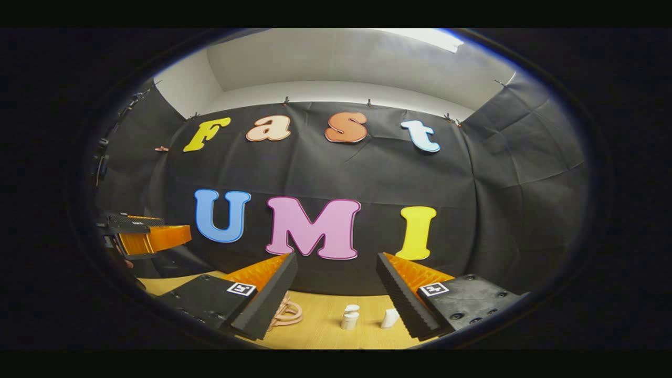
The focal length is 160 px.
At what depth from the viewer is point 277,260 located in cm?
12.5

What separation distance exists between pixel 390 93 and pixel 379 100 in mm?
170

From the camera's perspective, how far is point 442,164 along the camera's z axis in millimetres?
627

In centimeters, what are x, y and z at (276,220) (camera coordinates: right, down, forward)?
(-23.7, 8.6, 60.1)

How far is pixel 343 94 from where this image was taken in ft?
3.02

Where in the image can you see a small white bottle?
(349,317)

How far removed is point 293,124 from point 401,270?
2.639 ft

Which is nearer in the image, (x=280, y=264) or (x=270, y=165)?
(x=280, y=264)

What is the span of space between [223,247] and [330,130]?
85.9cm

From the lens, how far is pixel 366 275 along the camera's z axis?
0.58m

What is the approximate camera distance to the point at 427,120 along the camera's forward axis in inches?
26.48

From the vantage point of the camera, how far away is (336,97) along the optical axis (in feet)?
3.01

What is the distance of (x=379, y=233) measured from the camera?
592 mm

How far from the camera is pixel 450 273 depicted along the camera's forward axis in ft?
1.87

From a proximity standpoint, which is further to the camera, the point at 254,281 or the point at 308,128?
the point at 308,128

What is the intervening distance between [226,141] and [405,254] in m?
1.09

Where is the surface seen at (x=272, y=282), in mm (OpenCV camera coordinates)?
(-42, 60, 85)

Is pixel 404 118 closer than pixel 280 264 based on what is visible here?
No
